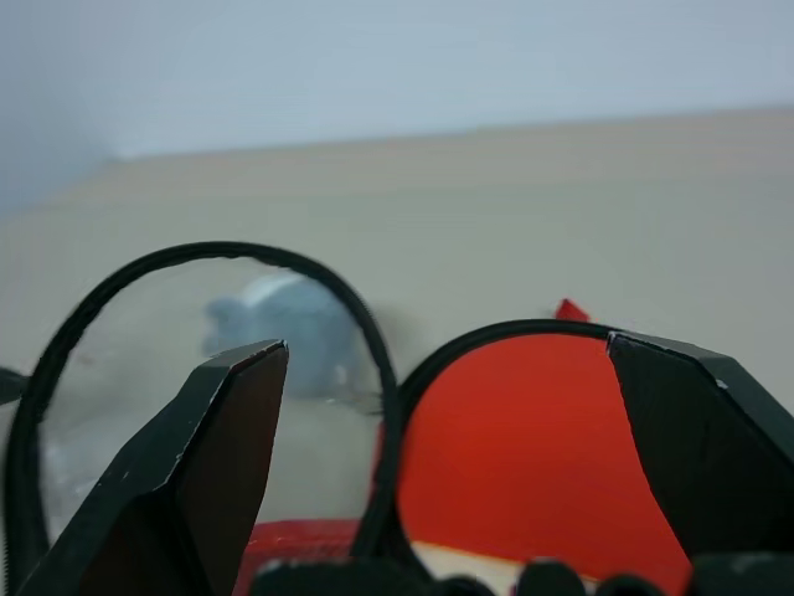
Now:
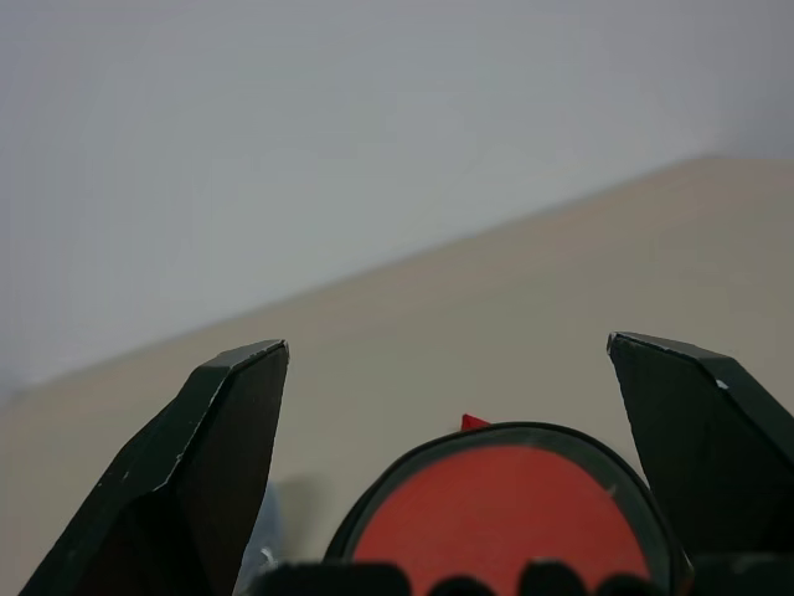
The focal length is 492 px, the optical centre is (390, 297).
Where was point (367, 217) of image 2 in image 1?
[492, 73]
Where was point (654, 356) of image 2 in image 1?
on the gripper
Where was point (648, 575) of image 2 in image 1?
hidden
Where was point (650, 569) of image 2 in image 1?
hidden
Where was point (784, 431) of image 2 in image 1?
on the gripper
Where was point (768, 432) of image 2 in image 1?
on the gripper
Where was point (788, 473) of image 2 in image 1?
on the gripper
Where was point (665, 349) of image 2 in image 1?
on the gripper
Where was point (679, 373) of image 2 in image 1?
on the gripper
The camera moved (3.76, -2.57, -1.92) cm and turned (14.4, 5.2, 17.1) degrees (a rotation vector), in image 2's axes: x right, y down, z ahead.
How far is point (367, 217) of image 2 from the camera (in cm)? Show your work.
In image 1: (492, 73)
Lens distortion: small
Corrected for the turn = (492, 73) rotated by (-14.4, -5.2, -17.1) degrees = (394, 198)
Shift in x = 394 - 367 = 27 px
Pixels from centre = 394 - 390 = 4 px
Depth = (focal length × move right - pixels from centre × move ahead) / shift = (492 × 3.76 - 4 × (-1.92)) / 27 = (1849.92 - (-7.68)) / 27 = 1857.6 / 27 = 68.8 cm
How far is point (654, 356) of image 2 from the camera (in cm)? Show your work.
In image 1: it moves with the camera, so can't triangulate
Depth by eye ≈ 8.6 cm
